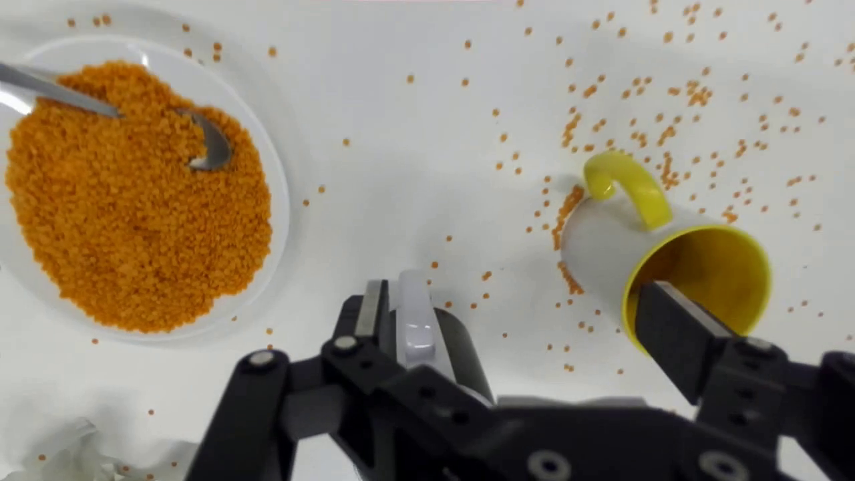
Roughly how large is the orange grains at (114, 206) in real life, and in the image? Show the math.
Real size ≈ 16.1 cm
Endpoints: (35, 259), (240, 125)
Apparent size = √((240 − 35)² + (259 − 125)²) = 245 px
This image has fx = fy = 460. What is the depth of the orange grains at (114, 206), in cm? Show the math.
Distance = focal length × real size / apparent size = 460 × 16.1 / 245 = 30.2 cm
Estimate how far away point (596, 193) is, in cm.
30.0
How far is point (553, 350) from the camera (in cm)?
35.5
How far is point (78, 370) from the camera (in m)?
0.330
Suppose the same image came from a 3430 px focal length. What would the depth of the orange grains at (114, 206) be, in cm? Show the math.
Distance = focal length × real size / apparent size = 3430 × 16.1 / 245 = 225.4 cm
